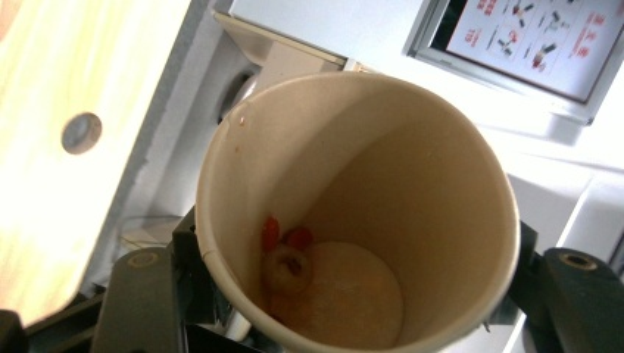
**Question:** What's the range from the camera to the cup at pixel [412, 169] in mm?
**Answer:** Roughly 117 mm.

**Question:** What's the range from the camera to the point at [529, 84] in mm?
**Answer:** Roughly 1347 mm.

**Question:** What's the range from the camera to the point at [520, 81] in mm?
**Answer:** Roughly 1350 mm.

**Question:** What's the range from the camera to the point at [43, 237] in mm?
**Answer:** Roughly 353 mm.

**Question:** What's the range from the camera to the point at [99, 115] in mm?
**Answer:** Roughly 356 mm.

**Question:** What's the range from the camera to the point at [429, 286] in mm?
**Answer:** Roughly 112 mm.

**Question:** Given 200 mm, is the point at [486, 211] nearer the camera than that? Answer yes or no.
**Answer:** Yes.

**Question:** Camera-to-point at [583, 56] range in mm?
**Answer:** Roughly 1312 mm.

